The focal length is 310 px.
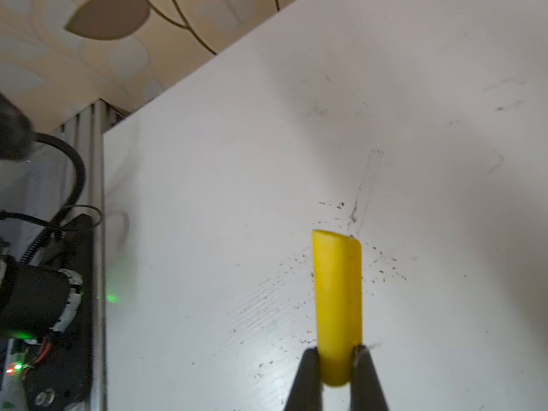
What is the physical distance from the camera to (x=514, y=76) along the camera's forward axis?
0.787ft

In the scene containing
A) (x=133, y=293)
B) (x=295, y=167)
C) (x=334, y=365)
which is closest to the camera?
(x=334, y=365)

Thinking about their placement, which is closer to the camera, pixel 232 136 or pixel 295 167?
pixel 295 167

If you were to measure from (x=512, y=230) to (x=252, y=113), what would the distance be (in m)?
0.296

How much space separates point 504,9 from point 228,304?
38.5 cm

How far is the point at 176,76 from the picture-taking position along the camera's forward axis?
0.564 m

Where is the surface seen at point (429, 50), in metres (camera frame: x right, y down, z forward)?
(0.163, -0.153, 0.295)

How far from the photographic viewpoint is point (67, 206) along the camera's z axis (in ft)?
1.417

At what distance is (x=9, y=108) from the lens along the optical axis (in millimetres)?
123

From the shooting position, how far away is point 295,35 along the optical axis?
406 mm

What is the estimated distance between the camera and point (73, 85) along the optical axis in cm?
53.9

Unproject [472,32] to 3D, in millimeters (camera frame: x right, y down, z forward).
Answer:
(203, -167, 277)

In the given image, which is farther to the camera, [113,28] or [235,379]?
[113,28]

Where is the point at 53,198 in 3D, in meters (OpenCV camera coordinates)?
(-0.296, -0.012, 0.496)

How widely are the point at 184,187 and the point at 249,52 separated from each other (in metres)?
0.197

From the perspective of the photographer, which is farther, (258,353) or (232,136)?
(232,136)

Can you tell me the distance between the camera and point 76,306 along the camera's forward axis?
37.0 cm

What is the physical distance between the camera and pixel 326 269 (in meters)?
0.089

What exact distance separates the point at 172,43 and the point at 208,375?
45.6 centimetres

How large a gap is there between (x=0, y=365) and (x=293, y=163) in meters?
0.361

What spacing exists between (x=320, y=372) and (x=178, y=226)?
30.7 cm

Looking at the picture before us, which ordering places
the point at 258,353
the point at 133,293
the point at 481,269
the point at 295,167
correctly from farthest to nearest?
the point at 133,293, the point at 295,167, the point at 258,353, the point at 481,269

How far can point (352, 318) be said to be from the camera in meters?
0.089
